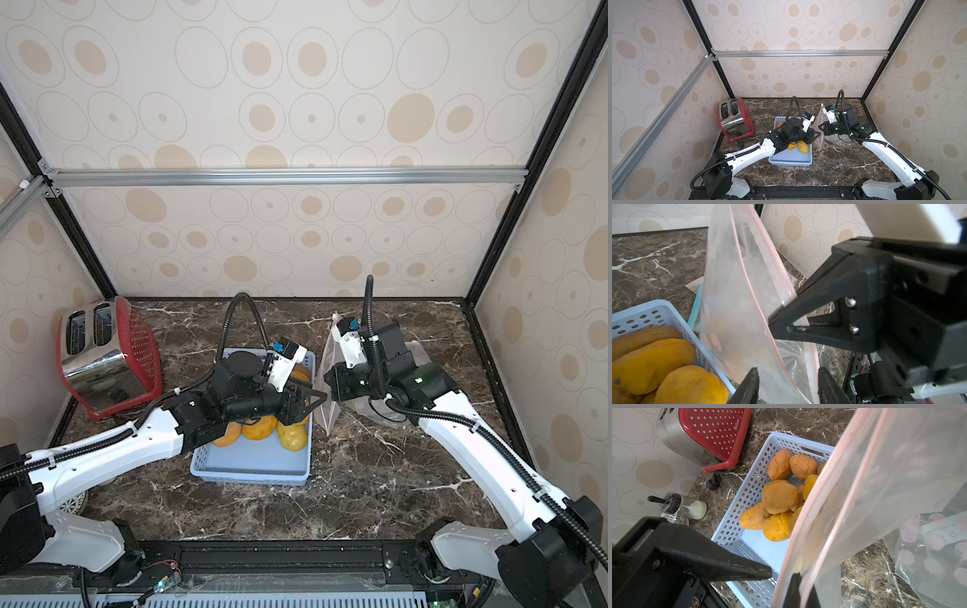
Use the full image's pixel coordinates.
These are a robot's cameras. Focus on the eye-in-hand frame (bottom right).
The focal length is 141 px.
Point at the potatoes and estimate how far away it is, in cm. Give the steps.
Position in the image: (780, 496)
Edges: (762, 499), (799, 492)
Apparent size = √((799 − 762)² + (499 − 492)²) = 38 px
True size ≈ 8.3 cm
Distance from the camera = focal length × true size / apparent size = 141 × 8.3 / 38 = 30.8 cm
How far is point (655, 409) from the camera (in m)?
0.483
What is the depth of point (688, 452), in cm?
44.3
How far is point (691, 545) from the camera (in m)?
0.101
